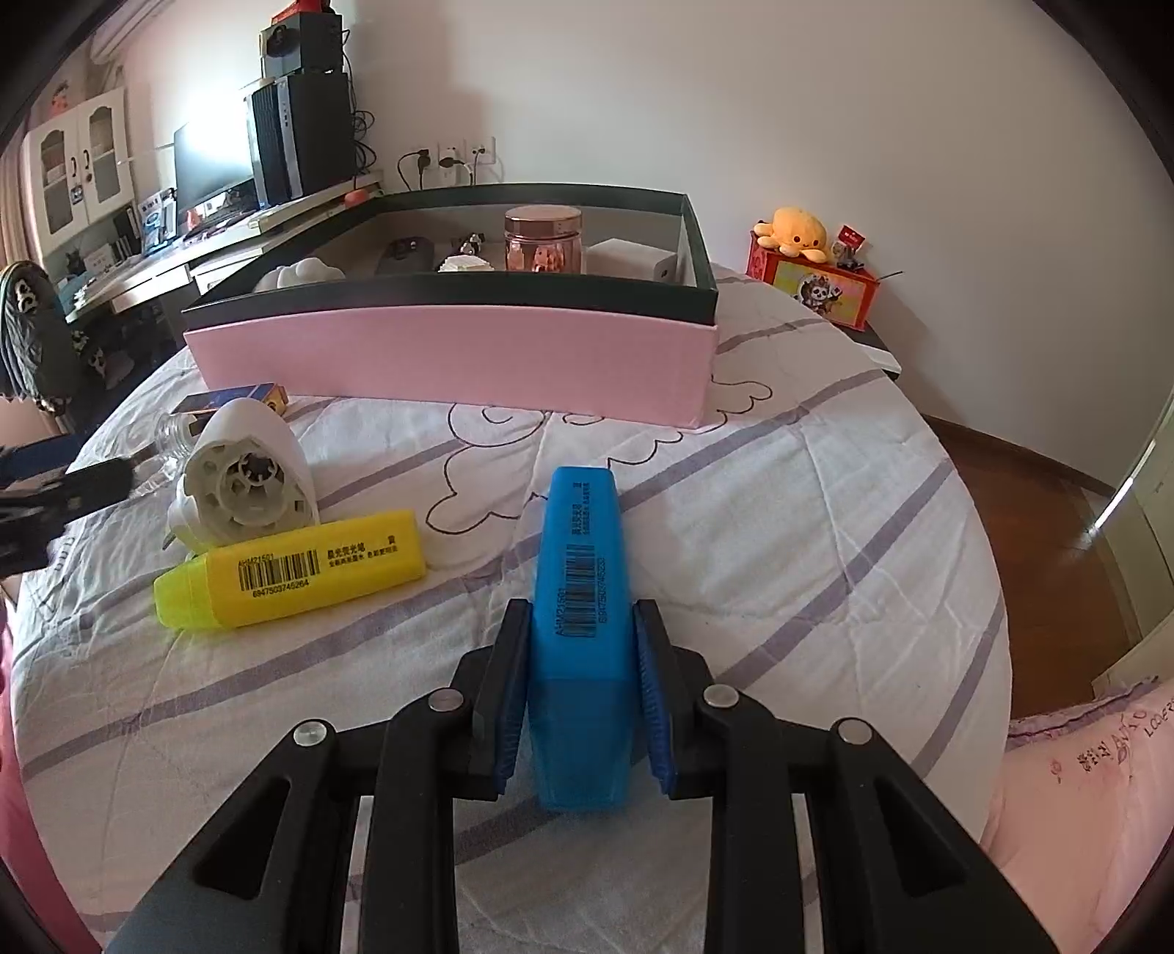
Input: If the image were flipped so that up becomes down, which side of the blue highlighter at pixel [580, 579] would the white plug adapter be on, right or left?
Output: left
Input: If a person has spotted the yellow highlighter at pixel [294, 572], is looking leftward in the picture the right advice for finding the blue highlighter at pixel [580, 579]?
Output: no
